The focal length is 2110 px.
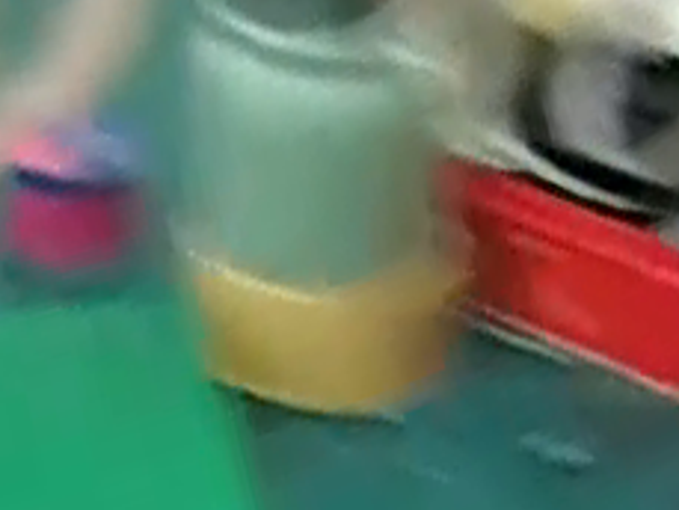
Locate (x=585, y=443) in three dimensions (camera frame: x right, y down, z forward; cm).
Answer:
(8.4, 6.5, 72.4)

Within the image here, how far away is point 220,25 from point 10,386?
0.148m

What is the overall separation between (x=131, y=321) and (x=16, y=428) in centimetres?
5.6

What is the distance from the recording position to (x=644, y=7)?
2.510ft

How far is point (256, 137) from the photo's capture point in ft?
2.361

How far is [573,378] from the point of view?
0.760 metres

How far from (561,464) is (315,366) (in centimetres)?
9.1

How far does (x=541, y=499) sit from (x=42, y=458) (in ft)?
0.573

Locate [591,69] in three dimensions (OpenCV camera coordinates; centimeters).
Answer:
(9.3, -6.8, 78.9)

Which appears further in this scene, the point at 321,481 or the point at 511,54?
the point at 511,54

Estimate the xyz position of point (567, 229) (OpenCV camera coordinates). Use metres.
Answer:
(0.083, -0.009, 0.771)

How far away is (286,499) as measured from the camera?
2.319ft

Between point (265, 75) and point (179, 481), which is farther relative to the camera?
point (265, 75)

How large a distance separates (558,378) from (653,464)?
0.063 metres

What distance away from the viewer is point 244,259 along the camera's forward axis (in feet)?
2.408

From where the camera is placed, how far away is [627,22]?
30.51 inches

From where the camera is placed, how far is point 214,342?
28.68 inches

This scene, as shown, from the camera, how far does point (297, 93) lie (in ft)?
2.354

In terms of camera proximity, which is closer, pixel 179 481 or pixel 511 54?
pixel 179 481

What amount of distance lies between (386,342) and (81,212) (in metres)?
0.168

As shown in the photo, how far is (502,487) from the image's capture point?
2.332ft

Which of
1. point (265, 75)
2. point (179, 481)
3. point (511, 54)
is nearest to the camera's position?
point (179, 481)

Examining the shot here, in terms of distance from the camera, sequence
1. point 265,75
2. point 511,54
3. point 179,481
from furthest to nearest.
point 511,54 > point 265,75 > point 179,481
